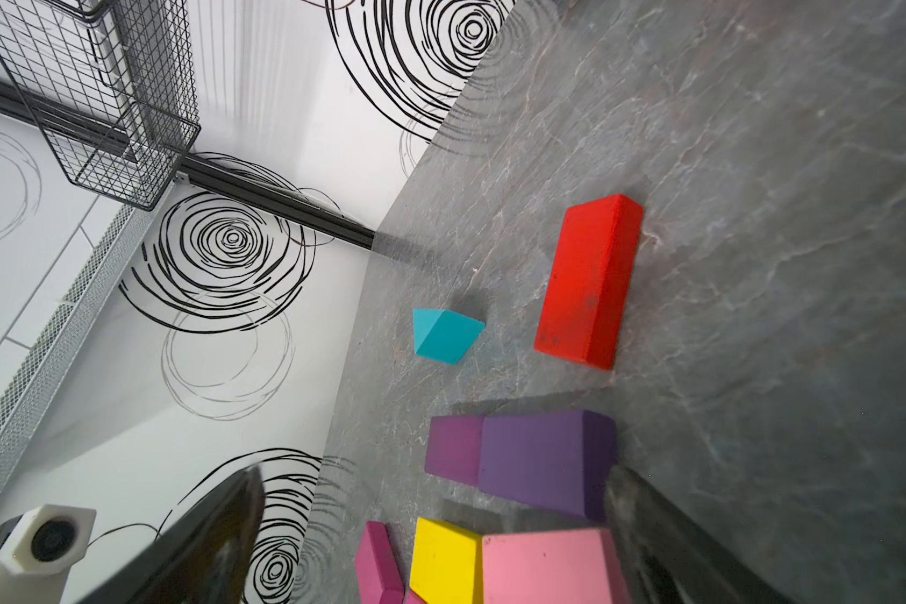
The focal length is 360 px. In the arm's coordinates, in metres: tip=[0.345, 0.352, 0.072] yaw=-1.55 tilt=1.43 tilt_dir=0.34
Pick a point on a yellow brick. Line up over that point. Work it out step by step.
Yellow brick: pixel (448, 548)
Spot straight below the gripper: (581, 508)
Offset right in the image ≈ -0.083 m
Offset up in the image ≈ 0.002 m
Image right, in the arm's axes = (cos(yaw), sin(yaw)) = (cos(-1.55), sin(-1.55)) = (0.021, -1.000)
Image up, in the arm's axes = (-sin(yaw), cos(yaw)) = (1.000, 0.021)
Move = offset right × image right + offset up × image up = -0.083 × (0.021, -1.000) + 0.002 × (1.000, 0.021) = (0.000, 0.083) m
New position = tip + move = (0.345, 0.352) + (0.000, 0.083) = (0.345, 0.435) m
Length of the move = √(0.000² + 0.083²) = 0.083 m
Lined up to begin with (within 0.02 m)? 0.083 ≥ 0.02, so no
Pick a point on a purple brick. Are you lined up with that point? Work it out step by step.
Purple brick: pixel (549, 457)
Spot straight below the gripper: (581, 508)
Offset right in the image ≈ -0.010 m
Offset up in the image ≈ 0.016 m
Image right, in the arm's axes = (cos(yaw), sin(yaw)) = (cos(-1.55), sin(-1.55)) = (0.021, -1.000)
Image up, in the arm's axes = (-sin(yaw), cos(yaw)) = (1.000, 0.021)
Move = offset right × image right + offset up × image up = -0.010 × (0.021, -1.000) + 0.016 × (1.000, 0.021) = (0.016, 0.010) m
New position = tip + move = (0.345, 0.352) + (0.016, 0.010) = (0.361, 0.362) m
Length of the move = √(0.016² + 0.010²) = 0.019 m
Lined up (within 0.02 m)? 0.019 < 0.02, so yes
